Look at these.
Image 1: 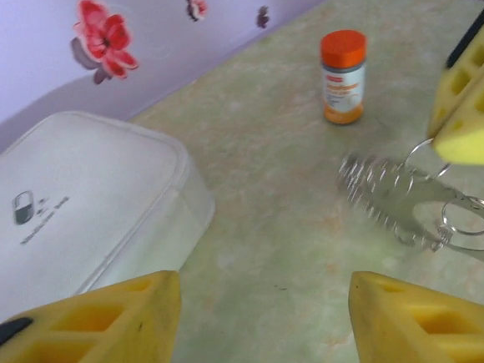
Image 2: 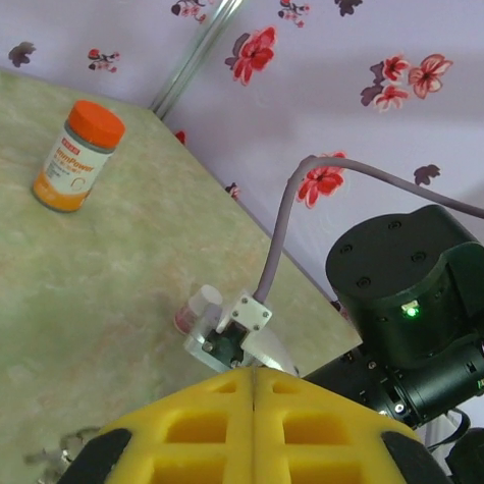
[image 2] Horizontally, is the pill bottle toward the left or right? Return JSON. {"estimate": "left"}
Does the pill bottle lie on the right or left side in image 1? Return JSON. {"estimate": "right"}
